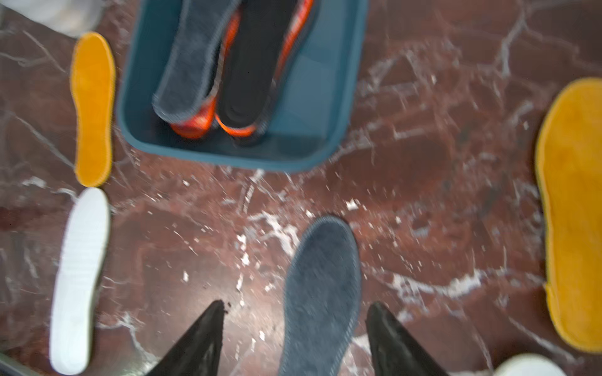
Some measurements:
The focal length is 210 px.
### Which way, right or left, would I slide the gripper in a photo edit to move it away from the marble located at (427, 178)?
left

### Counting pixel columns from the left edge, does the white insole located at (86, 231) sit in a lower-numbered column than the marble located at (427, 178)?
yes

